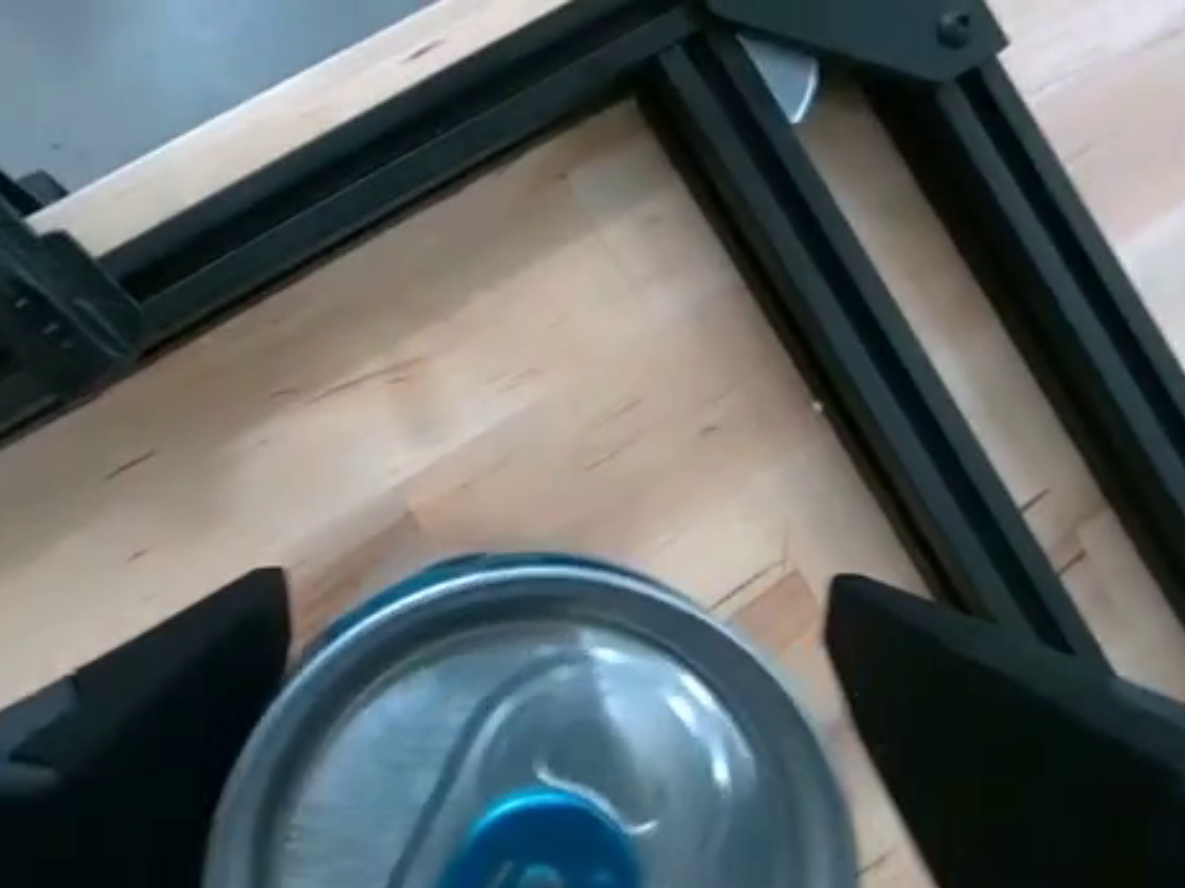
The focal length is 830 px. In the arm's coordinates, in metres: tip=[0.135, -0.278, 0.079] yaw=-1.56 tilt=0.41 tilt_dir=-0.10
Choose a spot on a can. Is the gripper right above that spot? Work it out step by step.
Can: pixel (533, 756)
Where the gripper would land: (581, 602)
Offset right in the image ≈ -0.009 m
Offset up in the image ≈ -0.008 m
Image right, in the arm's axes = (cos(yaw), sin(yaw)) = (cos(-1.56), sin(-1.56)) = (0.011, -1.000)
Image up, in the arm's axes = (-sin(yaw), cos(yaw)) = (1.000, 0.011)
Move = offset right × image right + offset up × image up = -0.009 × (0.011, -1.000) + (-0.008) × (1.000, 0.011) = (-0.008, 0.009) m
Target = tip + move = (0.135, -0.278) + (-0.008, 0.009) = (0.127, -0.269) m
Distance to move = √((-0.008)² + 0.009²) = 0.012 m
Lined up (within 0.02 m)? 0.012 < 0.02, so yes
